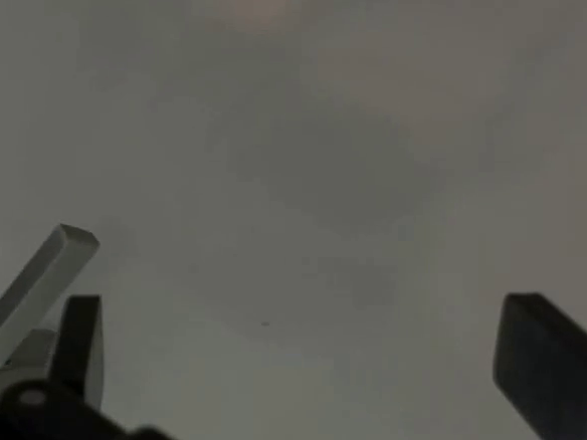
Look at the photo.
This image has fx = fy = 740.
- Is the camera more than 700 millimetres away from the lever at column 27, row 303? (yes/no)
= No
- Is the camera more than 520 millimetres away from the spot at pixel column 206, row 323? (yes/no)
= No
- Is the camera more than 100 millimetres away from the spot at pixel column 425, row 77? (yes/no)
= Yes
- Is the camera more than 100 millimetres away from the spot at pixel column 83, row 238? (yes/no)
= Yes
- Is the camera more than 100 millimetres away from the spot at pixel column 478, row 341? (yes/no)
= Yes
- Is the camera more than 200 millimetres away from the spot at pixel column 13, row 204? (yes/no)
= Yes
